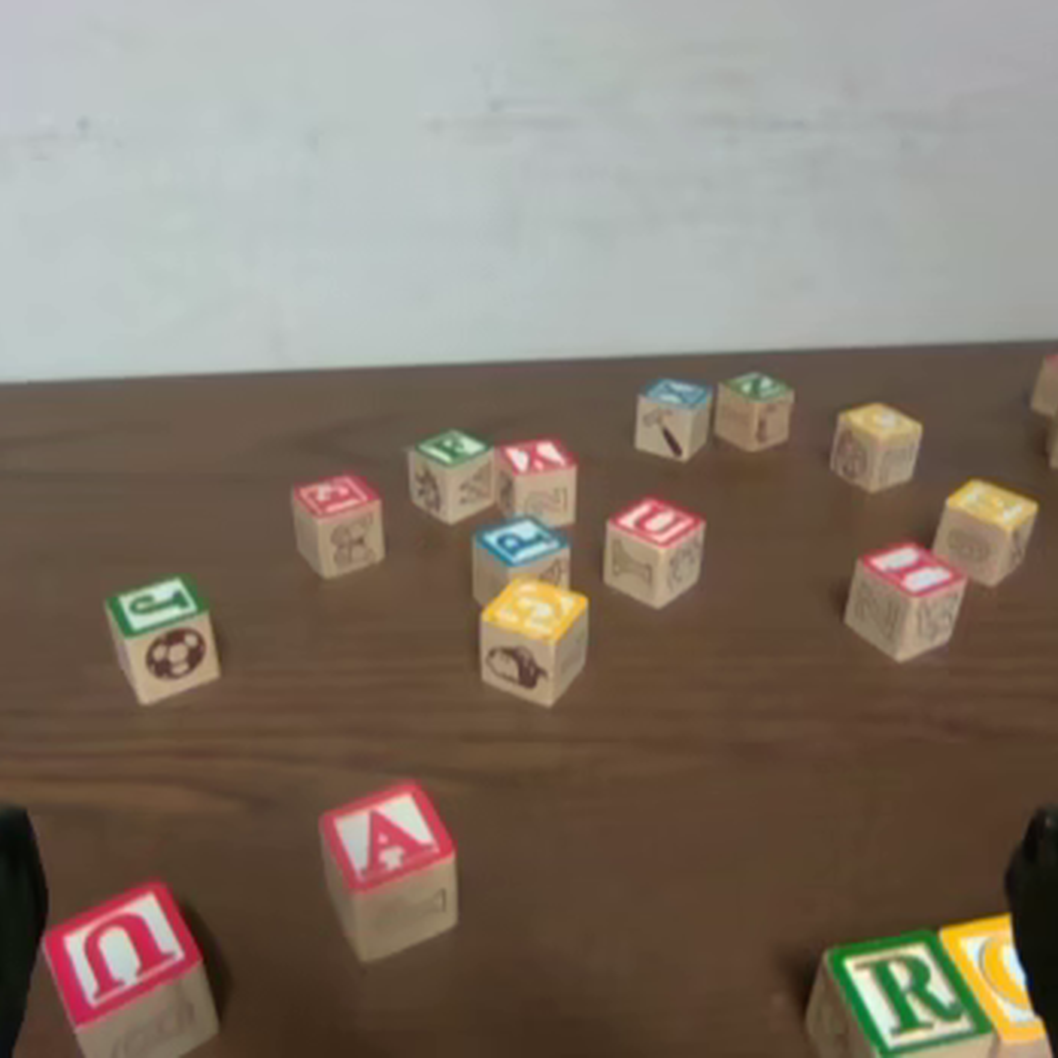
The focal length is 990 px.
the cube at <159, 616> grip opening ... 3.1 centimetres
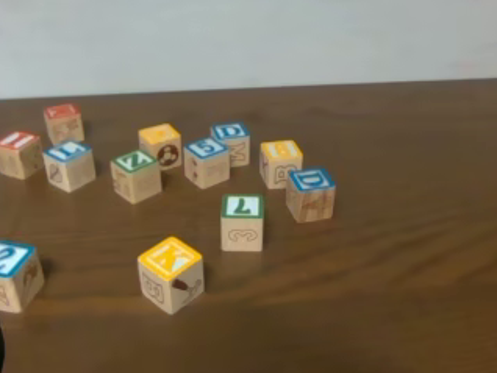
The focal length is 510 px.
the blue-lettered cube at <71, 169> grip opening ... 4.0 centimetres
